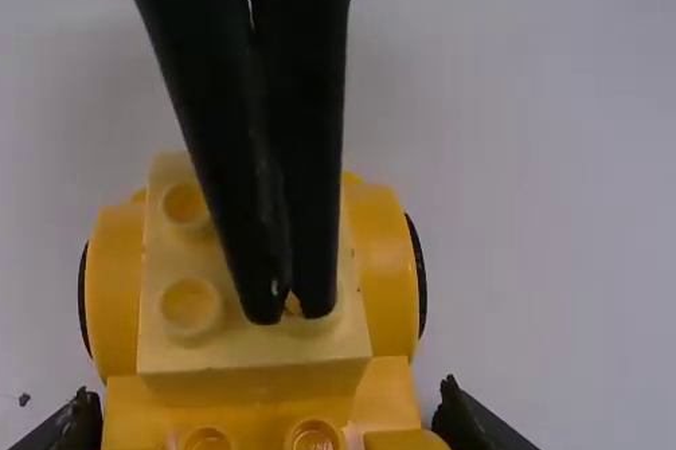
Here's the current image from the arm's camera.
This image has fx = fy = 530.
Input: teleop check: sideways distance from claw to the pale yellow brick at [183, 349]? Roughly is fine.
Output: 1 cm left.
